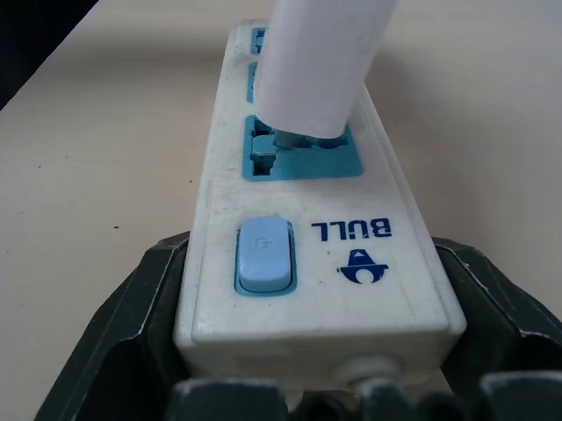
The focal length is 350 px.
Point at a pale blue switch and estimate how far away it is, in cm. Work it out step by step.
Position in the image: (263, 254)
Endpoints: (238, 254), (290, 254)
Size in pixels = 290 − 238 = 52 px
Actual size ≈ 1.0 cm
Distance = focal length × actual size ÷ size in pixels = 350 × 1.0 ÷ 52 = 6.7 cm
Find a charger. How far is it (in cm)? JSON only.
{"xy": [321, 61], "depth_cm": 6.9}
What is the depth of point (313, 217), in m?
0.078
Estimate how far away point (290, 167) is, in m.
0.089
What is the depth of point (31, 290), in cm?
10.9
